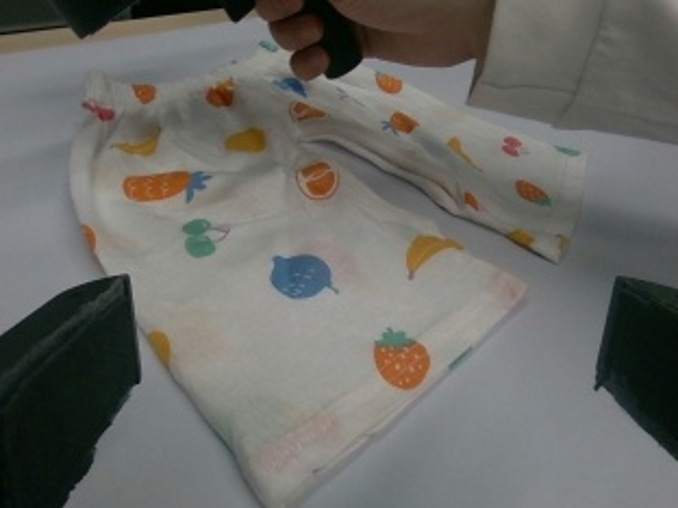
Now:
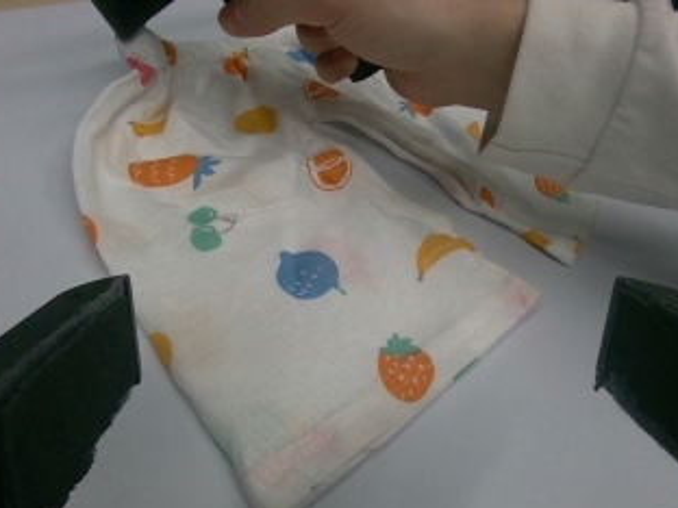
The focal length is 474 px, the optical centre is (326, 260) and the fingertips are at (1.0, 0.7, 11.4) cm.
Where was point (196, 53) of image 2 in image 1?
[180, 85]
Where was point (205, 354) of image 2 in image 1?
[203, 351]
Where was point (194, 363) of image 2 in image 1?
[192, 359]
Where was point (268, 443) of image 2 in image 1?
[268, 431]
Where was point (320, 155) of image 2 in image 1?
[308, 167]
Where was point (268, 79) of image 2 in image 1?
[254, 104]
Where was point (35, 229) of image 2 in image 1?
[34, 242]
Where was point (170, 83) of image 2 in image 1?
[157, 110]
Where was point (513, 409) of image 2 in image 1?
[511, 394]
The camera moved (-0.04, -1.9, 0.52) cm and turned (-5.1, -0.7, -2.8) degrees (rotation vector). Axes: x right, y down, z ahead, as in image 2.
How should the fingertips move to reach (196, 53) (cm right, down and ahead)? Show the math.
Match in image 1: (180, 85)
Lens distortion: small
Corrected for the turn = (180, 85) rotated by (5.1, 0.7, 2.8) degrees = (191, 29)
Disparity in y = 29 − 53 = -24 px
Pixels from centre = 29 − 260 = -231 px
Depth = (focal length × move down − pixels from centre × move ahead) / disparity = (474 × (-1.9) − (-231) × 0.52) / (-24) = (-900.6 − (-120.12)) / (-24) = -780.48 / (-24) = 32.5 cm
Right of the camera ≈ -9.0 cm
Down from the camera ≈ -14.4 cm
Offset = (right, down, depth) − fingertips = (-9.0, -14.4, 32.5) − (1.0, 0.7, 11.4) = (-10.0, -15.1, 21.1) cm
Between the fingers? no
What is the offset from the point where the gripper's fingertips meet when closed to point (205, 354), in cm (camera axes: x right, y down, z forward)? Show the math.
Match in image 1: (203, 351)
Lens distortion: small
Corrected for the turn = (203, 351) rotated by (5.1, 0.7, 2.8) degrees = (207, 302)
Disparity in y = 302 − 354 = -52 px
Pixels from centre = 302 − 260 = 42 px
Depth = (focal length × move down − pixels from centre × move ahead) / disparity = (474 × (-1.9) − 42 × 0.52) / (-52) = (-900.6 − 21.84) / (-52) = -922.44 / (-52) = 17.7 cm
Right of the camera = (x − centre x) × depth / focal length = (205 − 326) × 17.7 / 474 = -4.5 cm
Down from the camera = (y − centre y) × depth / focal length = (354 − 260) × 17.7 / 474 = 3.5 cm
Offset = (right, down, depth) − fingertips = (-4.5, 3.5, 17.7) − (1.0, 0.7, 11.4) = (-5.5, 2.8, 6.3) cm
Between the fingers? no
